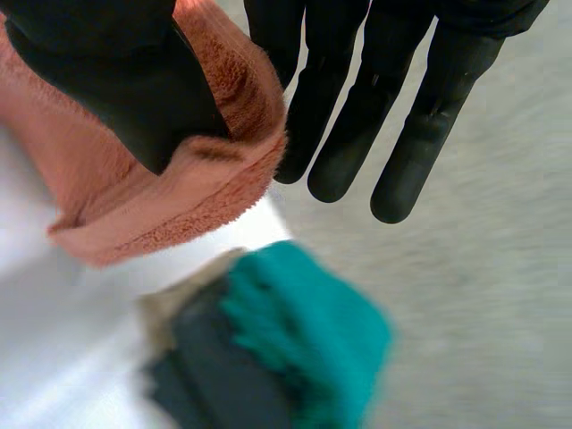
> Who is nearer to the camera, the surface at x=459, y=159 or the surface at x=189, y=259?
surface at x=189, y=259
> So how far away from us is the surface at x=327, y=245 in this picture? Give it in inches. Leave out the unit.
28.8
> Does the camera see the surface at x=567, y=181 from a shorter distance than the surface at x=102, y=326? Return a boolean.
False
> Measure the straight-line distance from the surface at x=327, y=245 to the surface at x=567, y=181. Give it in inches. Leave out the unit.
16.4
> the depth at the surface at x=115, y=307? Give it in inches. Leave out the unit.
13.0
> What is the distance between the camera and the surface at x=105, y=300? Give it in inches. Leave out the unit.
12.8
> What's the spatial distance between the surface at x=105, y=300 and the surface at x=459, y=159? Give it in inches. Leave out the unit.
22.2
